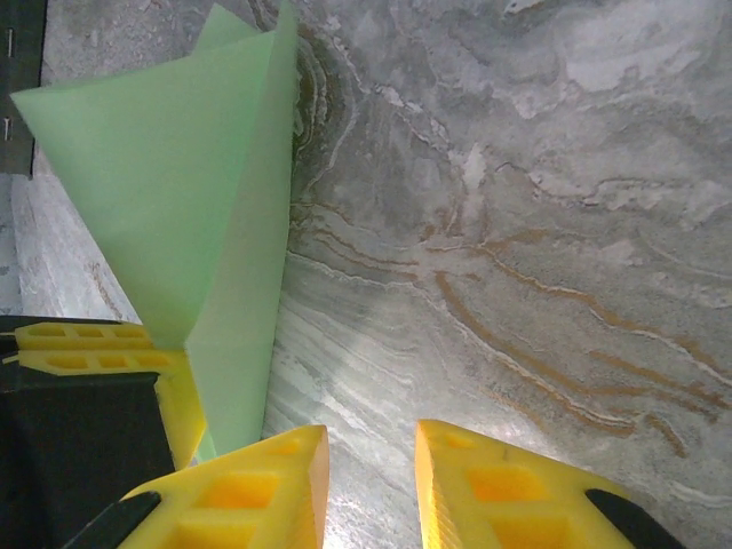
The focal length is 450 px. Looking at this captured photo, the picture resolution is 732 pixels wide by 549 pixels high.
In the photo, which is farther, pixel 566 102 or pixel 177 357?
pixel 177 357

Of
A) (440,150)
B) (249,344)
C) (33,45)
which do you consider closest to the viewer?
(440,150)

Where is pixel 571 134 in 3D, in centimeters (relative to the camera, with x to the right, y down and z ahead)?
(4.0, -2.8, 8.8)

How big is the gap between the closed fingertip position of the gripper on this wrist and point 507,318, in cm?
4.1

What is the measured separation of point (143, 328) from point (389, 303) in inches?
4.11

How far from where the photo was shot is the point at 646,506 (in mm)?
85

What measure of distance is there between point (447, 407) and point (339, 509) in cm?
6.6

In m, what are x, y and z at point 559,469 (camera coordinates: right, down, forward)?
(0.030, 0.030, 0.069)

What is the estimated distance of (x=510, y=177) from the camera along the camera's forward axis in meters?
0.10

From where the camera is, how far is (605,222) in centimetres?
8.5

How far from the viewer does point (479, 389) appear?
10.8 cm

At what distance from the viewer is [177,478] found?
0.07 metres

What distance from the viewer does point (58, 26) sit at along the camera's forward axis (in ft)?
1.06

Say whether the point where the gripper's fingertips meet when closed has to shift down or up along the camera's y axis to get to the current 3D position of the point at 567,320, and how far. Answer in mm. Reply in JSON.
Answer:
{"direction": "up", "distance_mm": 26}

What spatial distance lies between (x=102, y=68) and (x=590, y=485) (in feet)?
1.06

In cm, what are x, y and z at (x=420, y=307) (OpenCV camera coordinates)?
(1.4, 0.8, 11.8)

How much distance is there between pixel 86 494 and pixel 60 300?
1.165ft

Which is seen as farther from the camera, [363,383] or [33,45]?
[33,45]

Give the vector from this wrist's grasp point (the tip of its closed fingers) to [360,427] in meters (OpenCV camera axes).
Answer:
(-0.003, 0.012, 0.046)

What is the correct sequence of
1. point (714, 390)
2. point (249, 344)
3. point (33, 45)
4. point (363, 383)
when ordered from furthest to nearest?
point (33, 45) → point (249, 344) → point (363, 383) → point (714, 390)

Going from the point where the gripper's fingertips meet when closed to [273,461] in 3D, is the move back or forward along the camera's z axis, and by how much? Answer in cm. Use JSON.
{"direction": "back", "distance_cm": 2.0}

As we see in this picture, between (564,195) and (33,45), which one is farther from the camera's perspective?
(33,45)

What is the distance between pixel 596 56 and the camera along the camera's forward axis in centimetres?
8.3

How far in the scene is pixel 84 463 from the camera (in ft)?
0.40

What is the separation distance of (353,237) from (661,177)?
7.9cm

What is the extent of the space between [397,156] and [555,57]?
4.4 centimetres

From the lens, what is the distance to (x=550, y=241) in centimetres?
9.3
